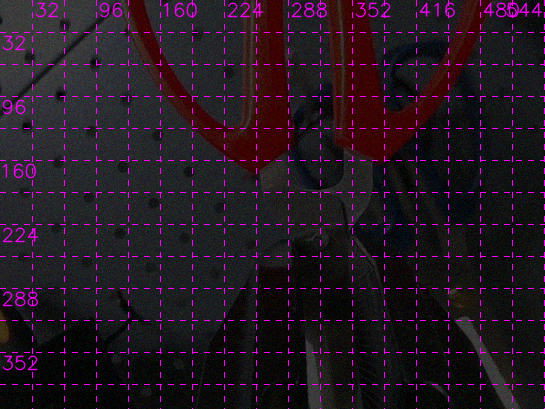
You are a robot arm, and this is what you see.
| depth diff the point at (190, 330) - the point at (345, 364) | 5.9 inches |
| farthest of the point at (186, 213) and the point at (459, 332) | the point at (186, 213) |
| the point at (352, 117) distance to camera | 3.8 inches |
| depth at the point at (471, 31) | 3.9 inches |
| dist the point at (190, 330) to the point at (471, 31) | 8.2 inches |
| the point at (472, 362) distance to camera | 2.4 inches |
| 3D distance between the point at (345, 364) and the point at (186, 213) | 6.4 inches |
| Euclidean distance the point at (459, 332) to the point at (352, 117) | 2.0 inches |
